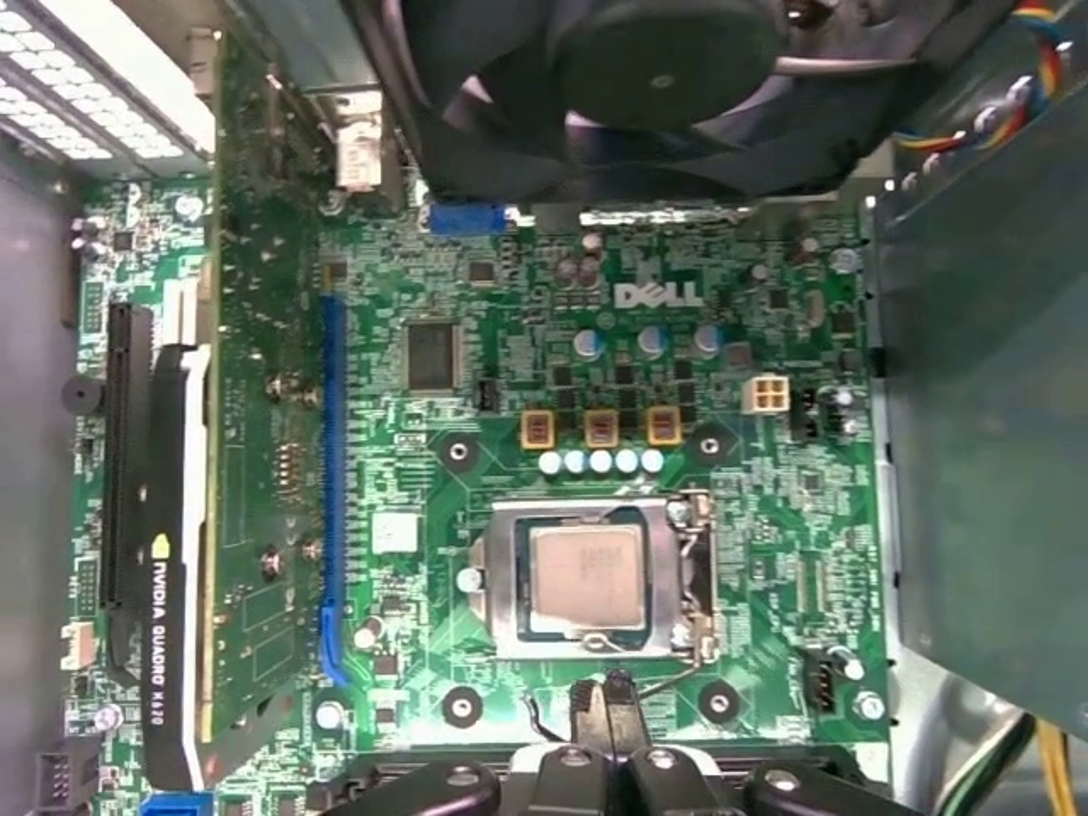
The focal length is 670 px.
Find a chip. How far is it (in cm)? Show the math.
Position in the image: (432, 356)
Edges: (431, 322), (431, 391)
Span in pixels = 391 - 322 = 69 px
Real span ≈ 2.1 cm
Depth = focal length * real span / span in pixels = 670 * 2.1 / 69 = 20.4 cm
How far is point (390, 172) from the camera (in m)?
0.19
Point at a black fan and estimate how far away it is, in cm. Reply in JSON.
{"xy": [527, 101], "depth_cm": 13.2}
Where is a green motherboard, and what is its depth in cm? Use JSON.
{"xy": [534, 369], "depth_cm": 20.5}
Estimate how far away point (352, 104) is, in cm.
17.8
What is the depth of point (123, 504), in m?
0.19
